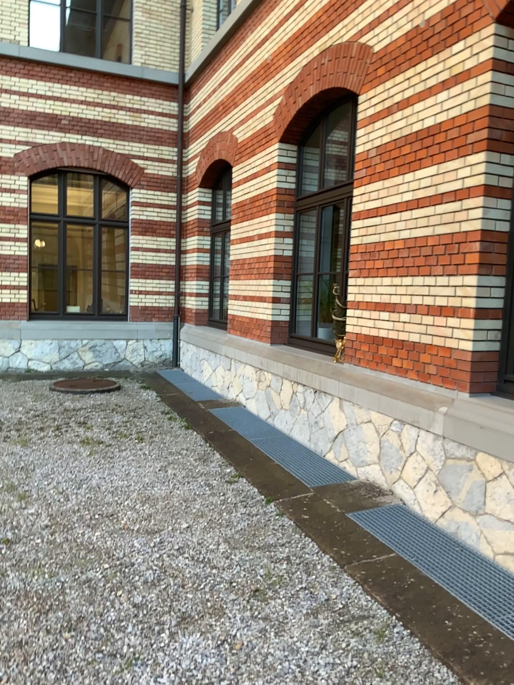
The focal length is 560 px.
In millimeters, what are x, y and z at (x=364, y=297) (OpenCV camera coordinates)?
(936, -329, 4891)

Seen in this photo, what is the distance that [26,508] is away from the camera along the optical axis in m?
3.92

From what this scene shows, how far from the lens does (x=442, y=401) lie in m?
3.87

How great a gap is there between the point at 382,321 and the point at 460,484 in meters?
1.48

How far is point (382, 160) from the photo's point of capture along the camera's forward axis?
456cm

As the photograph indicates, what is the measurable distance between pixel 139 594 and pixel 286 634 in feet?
2.62

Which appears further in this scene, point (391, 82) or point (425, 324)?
point (391, 82)

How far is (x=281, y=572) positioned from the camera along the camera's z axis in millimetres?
3172

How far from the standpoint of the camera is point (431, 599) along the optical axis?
290 centimetres

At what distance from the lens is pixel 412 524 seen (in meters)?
3.74

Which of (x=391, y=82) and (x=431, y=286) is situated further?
(x=391, y=82)

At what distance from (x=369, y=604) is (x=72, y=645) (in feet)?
4.71

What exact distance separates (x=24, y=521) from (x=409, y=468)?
2.69m

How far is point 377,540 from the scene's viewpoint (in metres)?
3.53

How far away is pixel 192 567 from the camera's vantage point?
10.5ft

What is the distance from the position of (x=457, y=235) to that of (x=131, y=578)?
291cm

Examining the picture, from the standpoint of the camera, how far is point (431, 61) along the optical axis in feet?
13.1

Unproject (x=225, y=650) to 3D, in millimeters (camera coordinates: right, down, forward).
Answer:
(-138, 1395, 2498)

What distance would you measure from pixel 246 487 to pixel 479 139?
3.00 meters

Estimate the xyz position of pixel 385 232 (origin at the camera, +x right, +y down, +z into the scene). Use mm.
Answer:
(1042, -822, 4543)
